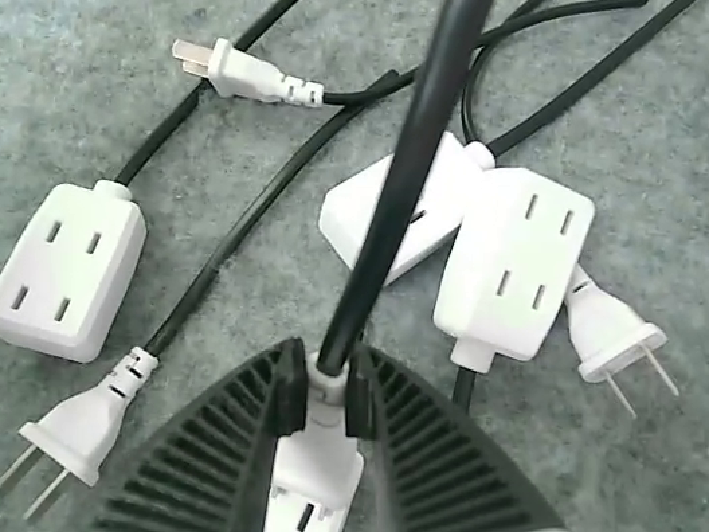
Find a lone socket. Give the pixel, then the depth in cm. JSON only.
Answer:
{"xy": [63, 272], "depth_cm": 17.8}

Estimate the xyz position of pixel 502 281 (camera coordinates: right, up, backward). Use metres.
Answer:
(0.042, -0.004, -0.168)

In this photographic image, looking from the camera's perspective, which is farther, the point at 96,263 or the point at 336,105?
the point at 336,105

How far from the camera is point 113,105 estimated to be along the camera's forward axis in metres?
0.224

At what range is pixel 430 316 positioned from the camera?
0.187m

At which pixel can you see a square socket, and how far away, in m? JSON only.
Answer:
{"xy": [513, 263], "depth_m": 0.169}

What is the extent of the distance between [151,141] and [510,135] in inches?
4.90

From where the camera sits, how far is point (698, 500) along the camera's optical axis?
0.164 metres

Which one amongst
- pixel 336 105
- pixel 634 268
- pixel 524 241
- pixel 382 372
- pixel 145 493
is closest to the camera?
pixel 145 493

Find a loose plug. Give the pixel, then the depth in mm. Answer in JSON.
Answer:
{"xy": [611, 332], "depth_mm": 167}

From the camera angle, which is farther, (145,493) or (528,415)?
(528,415)

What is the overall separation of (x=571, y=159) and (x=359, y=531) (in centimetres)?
13.6

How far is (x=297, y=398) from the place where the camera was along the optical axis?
0.399ft

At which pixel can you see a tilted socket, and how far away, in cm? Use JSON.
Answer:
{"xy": [356, 215], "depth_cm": 17.1}

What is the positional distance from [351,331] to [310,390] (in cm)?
1.9

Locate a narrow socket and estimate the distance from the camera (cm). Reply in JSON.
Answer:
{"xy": [305, 520], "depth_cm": 15.1}

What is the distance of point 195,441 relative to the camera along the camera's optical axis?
0.097 metres

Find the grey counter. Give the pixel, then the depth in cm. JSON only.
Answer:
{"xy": [34, 49], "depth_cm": 23.6}

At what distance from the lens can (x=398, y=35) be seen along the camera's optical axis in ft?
0.747

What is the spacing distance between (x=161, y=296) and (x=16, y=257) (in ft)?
0.138

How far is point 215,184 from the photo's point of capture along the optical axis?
0.210 metres

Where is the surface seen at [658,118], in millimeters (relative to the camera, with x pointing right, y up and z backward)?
(105, 51, -208)

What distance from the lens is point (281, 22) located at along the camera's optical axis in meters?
0.234
